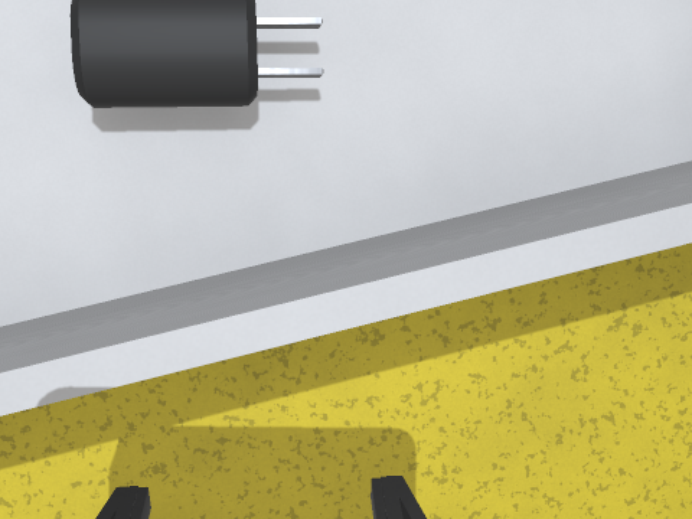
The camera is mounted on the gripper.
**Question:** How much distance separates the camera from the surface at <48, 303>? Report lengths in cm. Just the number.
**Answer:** 21

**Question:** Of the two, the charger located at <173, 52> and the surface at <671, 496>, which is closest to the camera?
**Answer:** charger located at <173, 52>

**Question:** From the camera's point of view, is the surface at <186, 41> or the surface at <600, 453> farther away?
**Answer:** surface at <600, 453>

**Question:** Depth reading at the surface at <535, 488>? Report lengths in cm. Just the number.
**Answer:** 24

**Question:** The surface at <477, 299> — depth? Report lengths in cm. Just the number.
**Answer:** 23

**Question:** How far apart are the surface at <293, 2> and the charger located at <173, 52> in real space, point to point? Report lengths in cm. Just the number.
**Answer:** 5

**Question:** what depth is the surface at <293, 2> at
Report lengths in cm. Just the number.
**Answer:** 21

